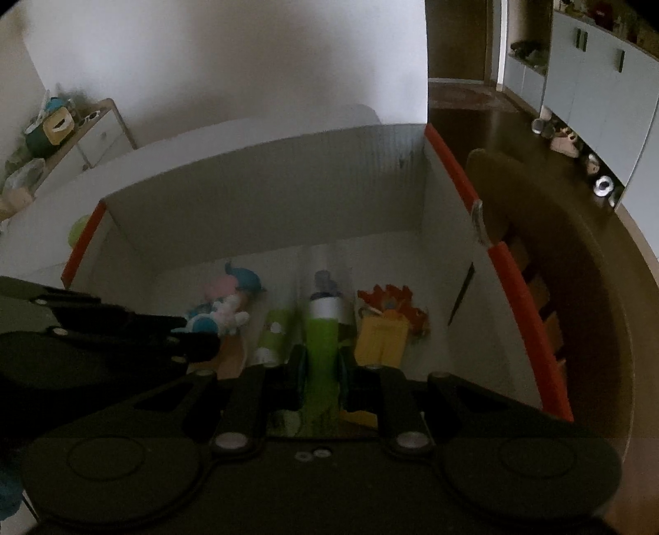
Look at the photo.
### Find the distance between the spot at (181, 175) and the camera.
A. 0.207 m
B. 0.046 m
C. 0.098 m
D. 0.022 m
A

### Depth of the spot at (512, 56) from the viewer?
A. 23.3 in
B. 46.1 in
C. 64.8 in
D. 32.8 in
C

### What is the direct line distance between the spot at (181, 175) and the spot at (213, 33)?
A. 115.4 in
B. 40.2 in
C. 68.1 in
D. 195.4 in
B

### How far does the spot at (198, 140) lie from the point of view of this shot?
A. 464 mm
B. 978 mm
A

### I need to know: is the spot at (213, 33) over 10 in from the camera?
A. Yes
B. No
A

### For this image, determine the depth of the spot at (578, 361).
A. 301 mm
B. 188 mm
B

